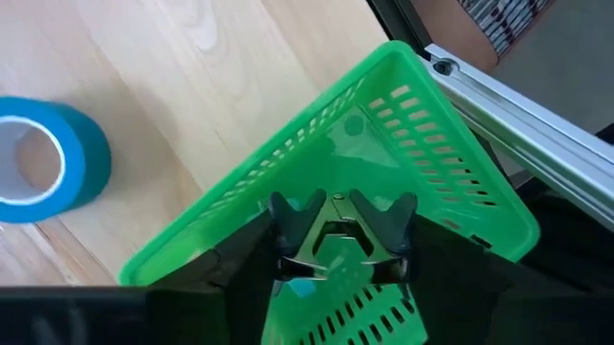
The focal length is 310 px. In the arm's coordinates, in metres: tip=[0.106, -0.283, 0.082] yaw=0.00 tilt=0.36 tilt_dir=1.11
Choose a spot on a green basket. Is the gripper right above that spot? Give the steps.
Green basket: at (380, 140)
Going straight down, the gripper lands at: (337, 229)
Gap right in the image ≈ 0.045 m
Gap up in the image ≈ 0.038 m
Image right, in the arm's axes = (cos(yaw), sin(yaw)) = (cos(0.00), sin(0.00)) = (1.000, 0.000)
Image up, in the arm's axes = (-sin(yaw), cos(yaw)) = (0.000, 1.000)
Move = gap right × image right + gap up × image up = 0.045 × (1.000, 0.000) + 0.038 × (0.000, 1.000) = (0.045, 0.038) m
Goal = tip + move = (0.106, -0.283) + (0.045, 0.038) = (0.151, -0.245) m
Length of the move = √(0.045² + 0.038²) = 0.059 m
Lined up (within 0.02 m)? 0.059 ≥ 0.02, so no
